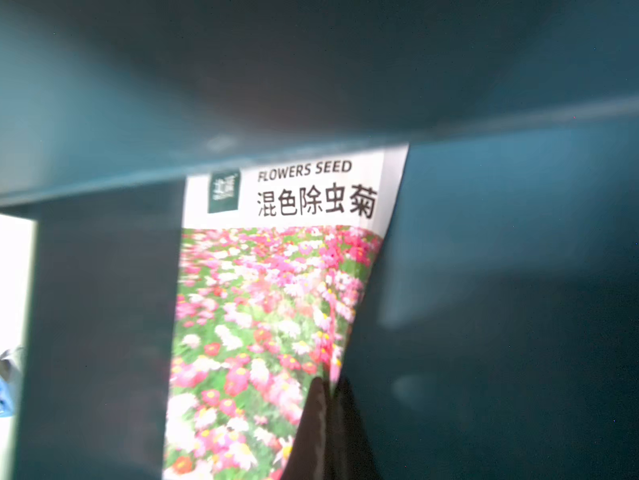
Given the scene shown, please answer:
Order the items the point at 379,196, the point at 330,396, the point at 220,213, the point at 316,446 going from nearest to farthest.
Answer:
1. the point at 316,446
2. the point at 330,396
3. the point at 379,196
4. the point at 220,213

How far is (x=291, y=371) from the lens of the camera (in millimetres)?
127

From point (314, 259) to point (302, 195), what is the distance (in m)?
0.029

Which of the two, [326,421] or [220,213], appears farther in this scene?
[220,213]

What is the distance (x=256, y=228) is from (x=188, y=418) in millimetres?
100

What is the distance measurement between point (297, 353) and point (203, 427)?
64mm

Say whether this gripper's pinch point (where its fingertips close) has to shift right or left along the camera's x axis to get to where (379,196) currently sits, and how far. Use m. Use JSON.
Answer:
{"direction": "right", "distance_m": 0.025}

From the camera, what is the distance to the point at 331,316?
120 mm

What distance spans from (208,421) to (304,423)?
3.64 inches

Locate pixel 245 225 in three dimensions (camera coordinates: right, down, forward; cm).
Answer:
(-3.9, -0.7, 14.0)

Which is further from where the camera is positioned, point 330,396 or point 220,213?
point 220,213

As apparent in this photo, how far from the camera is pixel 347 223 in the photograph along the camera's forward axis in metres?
0.123

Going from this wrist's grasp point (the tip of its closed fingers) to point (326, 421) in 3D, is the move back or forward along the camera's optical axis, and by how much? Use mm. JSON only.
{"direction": "back", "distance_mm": 19}

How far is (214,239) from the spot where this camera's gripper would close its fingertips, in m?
0.092

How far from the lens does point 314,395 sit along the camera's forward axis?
83mm

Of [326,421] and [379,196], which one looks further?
[379,196]

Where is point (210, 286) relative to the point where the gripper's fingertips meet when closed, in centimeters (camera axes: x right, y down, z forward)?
(-6.1, -2.7, 5.1)

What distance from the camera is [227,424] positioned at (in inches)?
5.30

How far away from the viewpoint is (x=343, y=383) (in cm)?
8.9

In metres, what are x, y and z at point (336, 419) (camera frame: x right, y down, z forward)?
(0.005, 0.046, 0.074)

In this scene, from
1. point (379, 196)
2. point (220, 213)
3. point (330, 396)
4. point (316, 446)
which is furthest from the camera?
point (220, 213)

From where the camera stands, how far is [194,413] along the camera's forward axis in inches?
5.57

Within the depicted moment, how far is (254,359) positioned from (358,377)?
53 mm

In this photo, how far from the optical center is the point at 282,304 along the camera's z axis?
13.3cm

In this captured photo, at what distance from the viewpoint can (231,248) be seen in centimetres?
14.3

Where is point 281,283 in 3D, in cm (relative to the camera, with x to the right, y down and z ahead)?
(-1.9, 2.0, 13.3)

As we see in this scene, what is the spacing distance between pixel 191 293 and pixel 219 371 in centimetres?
4.2
